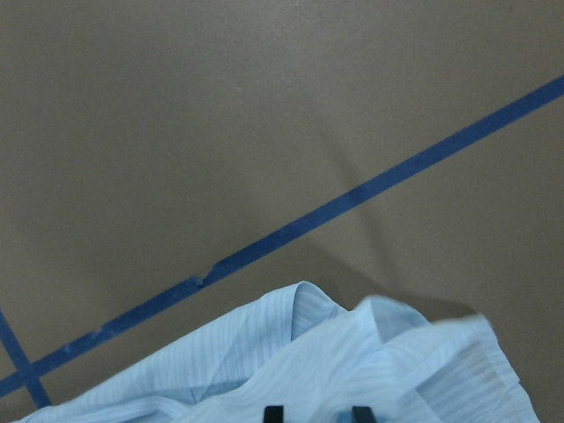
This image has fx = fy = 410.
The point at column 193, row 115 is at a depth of 0.241 meters.
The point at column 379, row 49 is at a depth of 0.233 meters.
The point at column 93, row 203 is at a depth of 0.245 meters.
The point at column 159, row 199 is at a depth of 0.243 meters.
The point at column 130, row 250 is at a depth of 0.245 meters.
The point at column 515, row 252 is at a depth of 0.233 meters.
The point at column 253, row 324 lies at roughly 0.235 meters from the camera.
